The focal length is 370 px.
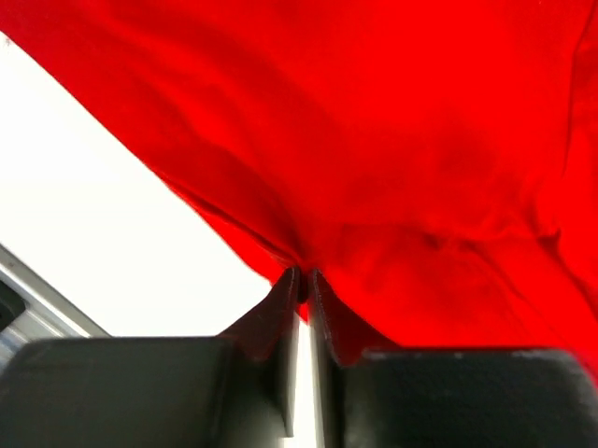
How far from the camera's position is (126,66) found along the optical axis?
0.523 feet

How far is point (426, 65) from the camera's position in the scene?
0.456 ft

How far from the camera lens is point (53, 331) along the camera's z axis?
0.257 meters

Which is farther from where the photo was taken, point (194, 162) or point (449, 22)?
point (194, 162)

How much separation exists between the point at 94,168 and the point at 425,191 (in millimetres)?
165

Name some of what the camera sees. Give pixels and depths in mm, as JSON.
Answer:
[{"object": "red cloth", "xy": [392, 168], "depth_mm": 160}]

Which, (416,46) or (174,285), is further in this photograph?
(174,285)

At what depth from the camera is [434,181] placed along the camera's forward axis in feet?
0.517

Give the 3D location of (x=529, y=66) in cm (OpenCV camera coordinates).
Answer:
(8.1, -6.0, 13.3)

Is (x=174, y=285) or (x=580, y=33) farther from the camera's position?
(x=174, y=285)

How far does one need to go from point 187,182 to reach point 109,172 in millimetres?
47

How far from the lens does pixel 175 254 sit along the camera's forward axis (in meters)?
0.210

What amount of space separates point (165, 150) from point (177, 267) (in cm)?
7.2

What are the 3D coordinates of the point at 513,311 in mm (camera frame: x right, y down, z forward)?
(106, 42, 186)

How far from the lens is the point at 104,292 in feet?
0.769

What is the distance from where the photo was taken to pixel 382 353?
0.034 meters

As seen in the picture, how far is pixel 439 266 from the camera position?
0.181 m

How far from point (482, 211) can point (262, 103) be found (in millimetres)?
106
